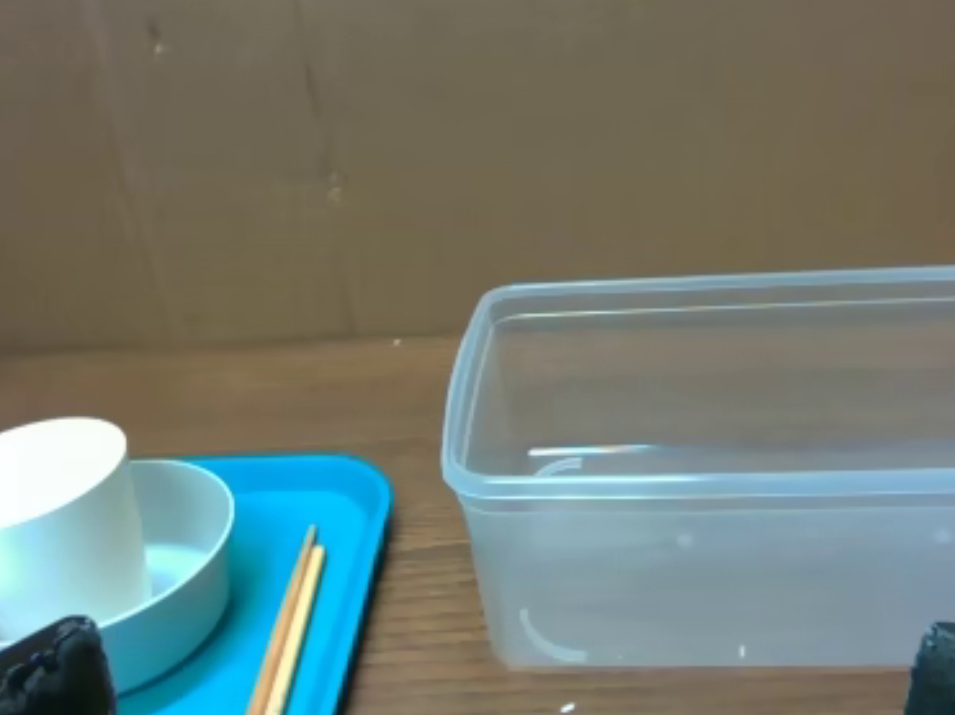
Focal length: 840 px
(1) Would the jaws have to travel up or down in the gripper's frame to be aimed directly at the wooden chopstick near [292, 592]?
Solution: down
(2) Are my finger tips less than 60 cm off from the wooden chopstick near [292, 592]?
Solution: yes
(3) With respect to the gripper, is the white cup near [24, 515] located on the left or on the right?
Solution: left
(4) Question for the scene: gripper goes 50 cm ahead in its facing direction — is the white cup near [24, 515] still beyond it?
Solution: no
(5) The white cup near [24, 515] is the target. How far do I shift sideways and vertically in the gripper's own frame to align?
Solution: left by 18.7 cm, down by 11.7 cm
